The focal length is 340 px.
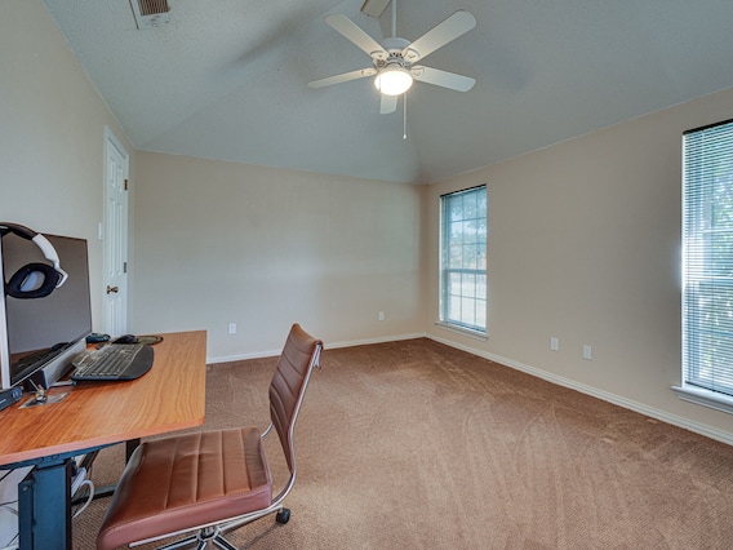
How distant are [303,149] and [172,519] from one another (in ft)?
12.3

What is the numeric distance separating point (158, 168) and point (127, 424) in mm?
3492

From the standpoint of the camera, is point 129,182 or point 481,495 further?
point 129,182

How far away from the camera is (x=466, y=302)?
451 cm

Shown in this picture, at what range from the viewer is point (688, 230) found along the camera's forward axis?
7.93 ft

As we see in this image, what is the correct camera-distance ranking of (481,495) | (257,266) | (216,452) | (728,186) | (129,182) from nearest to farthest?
1. (216,452)
2. (481,495)
3. (728,186)
4. (129,182)
5. (257,266)

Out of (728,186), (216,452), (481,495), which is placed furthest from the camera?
(728,186)

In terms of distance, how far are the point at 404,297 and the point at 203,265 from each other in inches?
108

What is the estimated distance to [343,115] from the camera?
3746mm

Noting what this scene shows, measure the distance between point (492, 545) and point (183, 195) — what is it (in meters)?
3.98

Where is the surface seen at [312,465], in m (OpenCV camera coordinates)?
(-0.32, 1.14, 2.02)

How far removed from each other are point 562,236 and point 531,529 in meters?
2.58

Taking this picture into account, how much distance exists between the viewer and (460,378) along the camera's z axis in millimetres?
3405

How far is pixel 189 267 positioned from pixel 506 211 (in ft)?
11.9

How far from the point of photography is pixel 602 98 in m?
2.67

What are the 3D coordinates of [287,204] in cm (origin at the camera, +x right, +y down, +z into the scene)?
(-100, -88, 423)

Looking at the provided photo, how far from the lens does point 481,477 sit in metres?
1.89

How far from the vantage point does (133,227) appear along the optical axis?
3462 mm

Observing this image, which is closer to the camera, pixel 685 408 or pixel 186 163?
pixel 685 408

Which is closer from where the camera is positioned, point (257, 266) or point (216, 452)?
point (216, 452)

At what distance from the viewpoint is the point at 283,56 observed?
2.96 m

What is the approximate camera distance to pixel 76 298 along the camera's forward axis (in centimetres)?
140

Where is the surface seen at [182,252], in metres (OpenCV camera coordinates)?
(-2.02, -0.25, 3.73)
